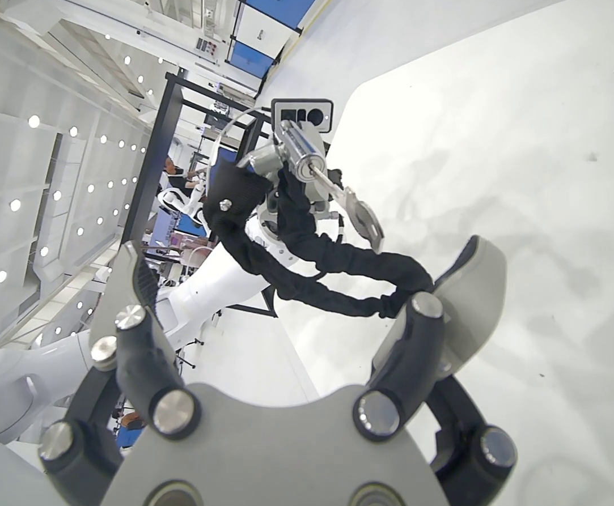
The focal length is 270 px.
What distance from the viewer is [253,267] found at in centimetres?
18.9

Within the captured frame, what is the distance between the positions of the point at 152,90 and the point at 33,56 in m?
2.449

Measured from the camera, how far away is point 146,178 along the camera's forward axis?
907 mm

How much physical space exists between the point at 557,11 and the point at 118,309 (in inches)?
18.66

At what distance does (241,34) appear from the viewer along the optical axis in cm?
428.6

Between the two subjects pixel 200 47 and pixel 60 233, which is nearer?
pixel 200 47

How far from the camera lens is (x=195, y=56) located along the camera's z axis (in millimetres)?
3663

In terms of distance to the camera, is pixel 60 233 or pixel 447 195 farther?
pixel 60 233

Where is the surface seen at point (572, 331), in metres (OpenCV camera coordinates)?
(0.206, 0.062, 0.212)

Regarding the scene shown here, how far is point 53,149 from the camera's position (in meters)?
4.053

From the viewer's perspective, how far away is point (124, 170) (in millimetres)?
5597

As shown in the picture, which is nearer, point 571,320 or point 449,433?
point 449,433

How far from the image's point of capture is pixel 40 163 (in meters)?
3.868

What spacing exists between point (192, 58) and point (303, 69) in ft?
5.625

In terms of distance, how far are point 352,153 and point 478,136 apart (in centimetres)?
29.3

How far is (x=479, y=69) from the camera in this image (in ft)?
1.093

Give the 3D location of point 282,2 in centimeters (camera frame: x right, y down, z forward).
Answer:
(-37.1, -375.7, 353.0)

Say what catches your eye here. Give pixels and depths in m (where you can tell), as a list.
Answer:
- key (356, 213): 0.141 m
- cable (331, 279)
